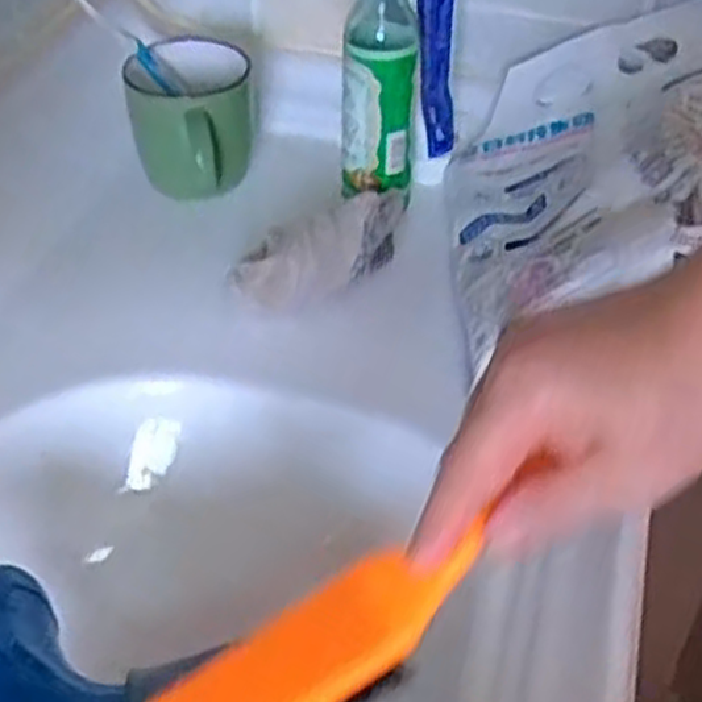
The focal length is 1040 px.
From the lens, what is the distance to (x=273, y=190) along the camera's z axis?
753 millimetres

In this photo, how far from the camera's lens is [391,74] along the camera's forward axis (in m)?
0.646

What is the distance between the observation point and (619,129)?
645 mm

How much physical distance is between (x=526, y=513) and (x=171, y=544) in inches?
12.97

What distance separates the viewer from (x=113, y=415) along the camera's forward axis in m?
0.623

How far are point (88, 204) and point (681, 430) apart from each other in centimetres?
54.5

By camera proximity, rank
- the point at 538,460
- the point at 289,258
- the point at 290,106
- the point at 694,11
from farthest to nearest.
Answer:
the point at 290,106 > the point at 694,11 > the point at 289,258 > the point at 538,460

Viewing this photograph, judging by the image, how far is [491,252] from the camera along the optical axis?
64.3 centimetres

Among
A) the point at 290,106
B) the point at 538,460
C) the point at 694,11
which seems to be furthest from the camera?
the point at 290,106

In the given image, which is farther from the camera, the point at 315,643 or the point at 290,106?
the point at 290,106

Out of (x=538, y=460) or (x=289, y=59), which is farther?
(x=289, y=59)

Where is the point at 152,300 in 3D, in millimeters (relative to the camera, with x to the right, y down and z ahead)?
(-140, -36, 732)

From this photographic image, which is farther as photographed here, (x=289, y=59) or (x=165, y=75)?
(x=289, y=59)

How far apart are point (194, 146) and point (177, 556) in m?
0.267

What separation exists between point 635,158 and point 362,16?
19.2 cm

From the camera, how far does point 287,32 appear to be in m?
0.818

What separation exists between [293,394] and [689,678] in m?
0.899

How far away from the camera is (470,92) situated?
0.785 meters

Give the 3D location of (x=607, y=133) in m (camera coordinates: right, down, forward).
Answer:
(0.164, -0.139, 0.654)

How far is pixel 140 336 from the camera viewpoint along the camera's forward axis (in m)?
0.719

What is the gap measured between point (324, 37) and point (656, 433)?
589mm

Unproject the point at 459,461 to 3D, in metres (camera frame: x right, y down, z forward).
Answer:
(0.034, 0.035, 0.326)

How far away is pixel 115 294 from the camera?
0.730 metres
